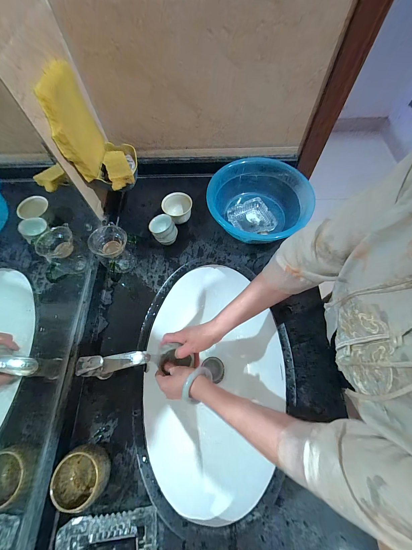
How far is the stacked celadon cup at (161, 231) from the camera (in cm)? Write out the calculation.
Endpoints: (155, 216), (173, 243)
Physical size ≈ 8.4 cm
Apparent size = sqrt((173 - 155)^2 + (243 - 216)^2) = 32 px
Focal length ≈ 230 px
Distance from the camera = focal length * physical size / apparent size = 230 * 8.4 / 32 = 60.4 cm
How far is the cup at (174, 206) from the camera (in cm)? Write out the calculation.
Endpoints: (177, 192), (177, 224)
Physical size ≈ 9.1 cm
Apparent size = 224 - 192 = 32 px
Distance from the camera = focal length * physical size / apparent size = 230 * 9.1 / 32 = 65.4 cm
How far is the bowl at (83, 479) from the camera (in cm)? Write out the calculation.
Endpoints: (80, 446), (80, 513)
Physical size ≈ 11.6 cm
Apparent size = 513 - 446 = 67 px
Distance from the camera = focal length * physical size / apparent size = 230 * 11.6 / 67 = 39.8 cm
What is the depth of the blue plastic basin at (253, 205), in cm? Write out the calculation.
Endpoints: (206, 200), (315, 200)
Physical size ≈ 30.1 cm
Apparent size = 315 - 206 = 109 px
Distance from the camera = focal length * physical size / apparent size = 230 * 30.1 / 109 = 63.5 cm
